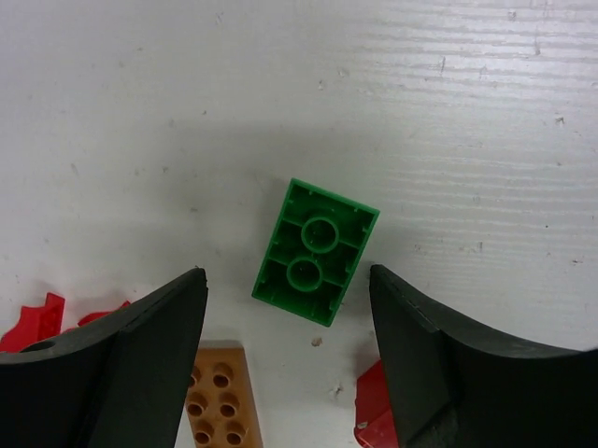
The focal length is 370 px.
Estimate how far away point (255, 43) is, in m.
0.134
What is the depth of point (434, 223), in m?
0.142
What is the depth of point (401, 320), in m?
0.100
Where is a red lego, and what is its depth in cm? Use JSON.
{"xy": [375, 431], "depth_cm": 13.5}
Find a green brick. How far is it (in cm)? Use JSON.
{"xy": [322, 231], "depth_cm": 13.3}
